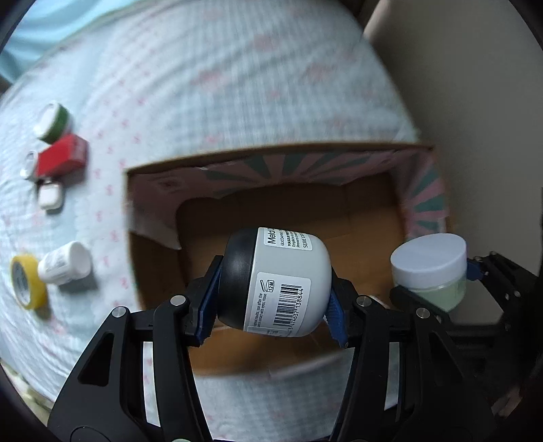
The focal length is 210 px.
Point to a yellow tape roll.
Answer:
(25, 285)

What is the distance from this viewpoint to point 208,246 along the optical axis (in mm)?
223

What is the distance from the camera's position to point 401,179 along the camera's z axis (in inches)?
9.59

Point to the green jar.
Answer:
[431,272]

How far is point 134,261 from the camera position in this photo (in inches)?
5.03

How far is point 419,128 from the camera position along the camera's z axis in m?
0.444

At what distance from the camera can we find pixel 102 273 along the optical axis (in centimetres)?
20.3

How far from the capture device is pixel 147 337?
0.060 meters

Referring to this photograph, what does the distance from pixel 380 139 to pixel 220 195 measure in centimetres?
24.6

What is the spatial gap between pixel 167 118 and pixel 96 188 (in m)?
0.140

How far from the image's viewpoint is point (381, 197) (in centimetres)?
26.1

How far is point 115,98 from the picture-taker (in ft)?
0.746

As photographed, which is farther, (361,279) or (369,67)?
(369,67)

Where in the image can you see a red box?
(61, 159)

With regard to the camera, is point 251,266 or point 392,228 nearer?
point 251,266

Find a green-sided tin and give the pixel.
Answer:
(54, 122)

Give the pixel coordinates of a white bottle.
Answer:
(64, 261)

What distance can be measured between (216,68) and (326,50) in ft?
0.660

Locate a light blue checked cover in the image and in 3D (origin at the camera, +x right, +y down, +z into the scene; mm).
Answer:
(237, 85), at (-46, -176, 254)

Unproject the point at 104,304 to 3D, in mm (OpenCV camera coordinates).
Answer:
(-227, 128, 197)

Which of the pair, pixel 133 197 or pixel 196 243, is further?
pixel 196 243

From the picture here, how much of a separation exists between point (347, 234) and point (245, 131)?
0.594 feet

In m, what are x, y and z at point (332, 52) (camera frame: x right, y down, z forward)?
(0.114, -0.287, 0.289)
